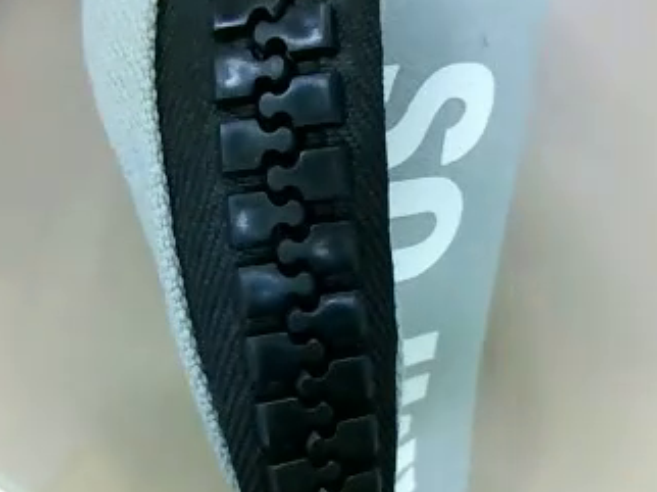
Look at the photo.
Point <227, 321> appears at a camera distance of 7.9 centimetres.
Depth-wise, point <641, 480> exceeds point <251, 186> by 13.6 centimetres.
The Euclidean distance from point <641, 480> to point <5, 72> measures 21.7 centimetres.
